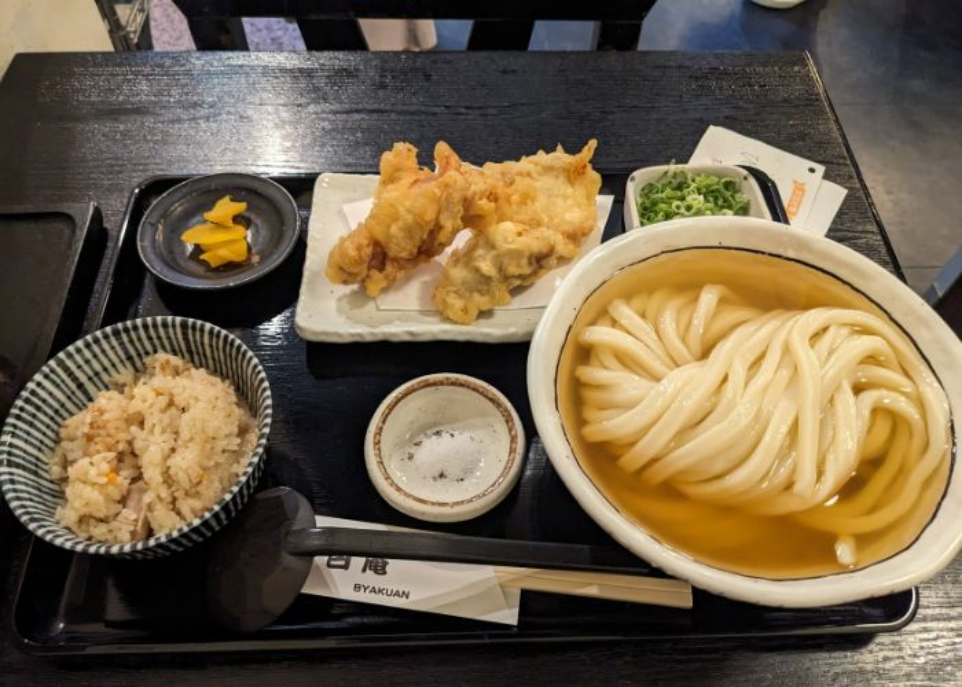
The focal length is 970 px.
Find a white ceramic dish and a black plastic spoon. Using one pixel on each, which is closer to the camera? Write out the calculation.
White ceramic dish: at (363, 311), depth: about 60.1 cm
Black plastic spoon: at (293, 544), depth: about 44.7 cm
Depths: 44.7 < 60.1
Answer: black plastic spoon
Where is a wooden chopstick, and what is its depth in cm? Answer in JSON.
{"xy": [599, 586], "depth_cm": 48.0}
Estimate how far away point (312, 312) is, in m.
0.590
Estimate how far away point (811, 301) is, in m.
0.492
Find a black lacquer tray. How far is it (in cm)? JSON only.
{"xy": [342, 485], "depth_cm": 53.1}
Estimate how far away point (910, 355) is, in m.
0.456
